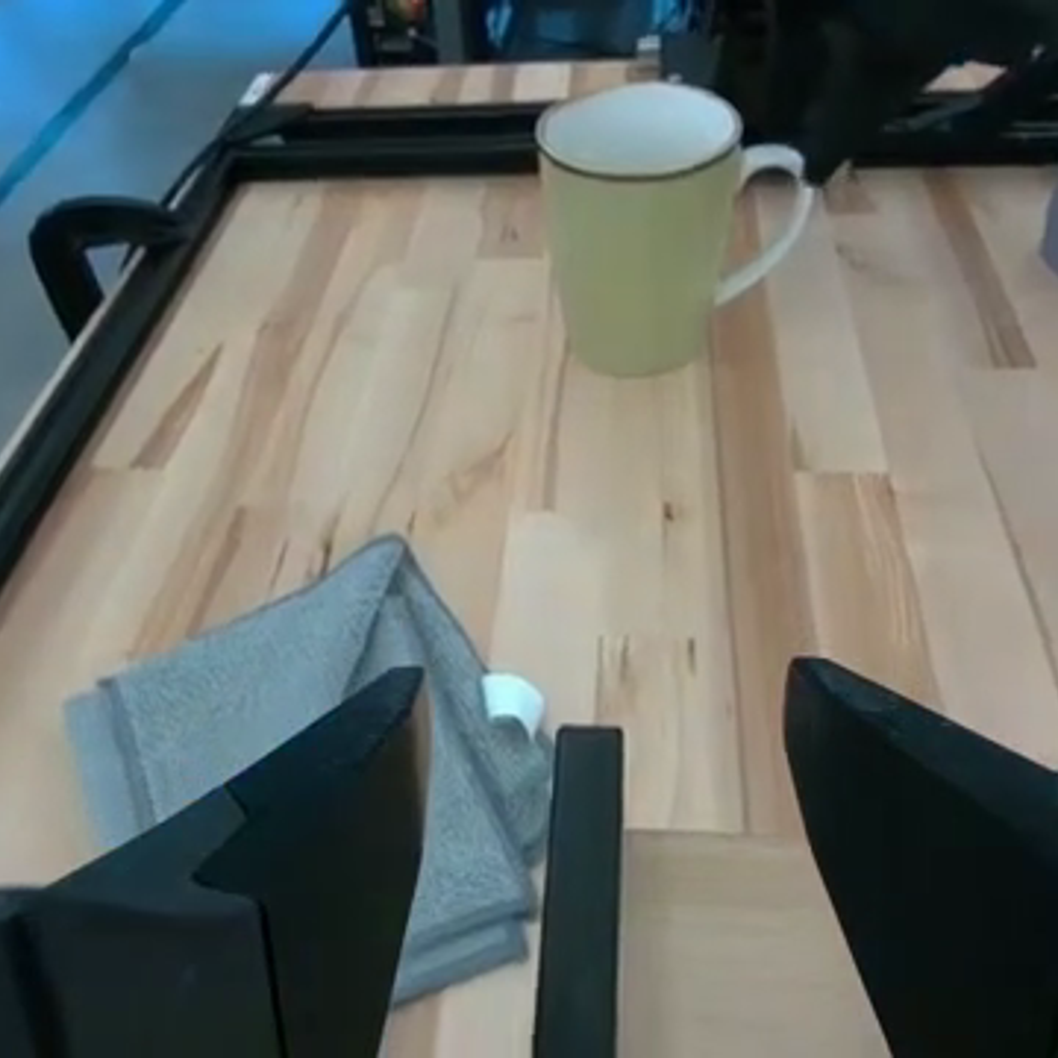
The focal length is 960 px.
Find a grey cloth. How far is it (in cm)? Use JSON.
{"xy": [183, 718], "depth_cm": 35.6}
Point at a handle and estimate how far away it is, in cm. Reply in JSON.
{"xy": [771, 160], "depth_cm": 46.1}
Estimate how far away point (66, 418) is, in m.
0.503
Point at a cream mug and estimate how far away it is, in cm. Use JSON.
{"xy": [645, 166], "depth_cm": 45.0}
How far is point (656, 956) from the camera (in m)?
0.165
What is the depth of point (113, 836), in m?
0.329
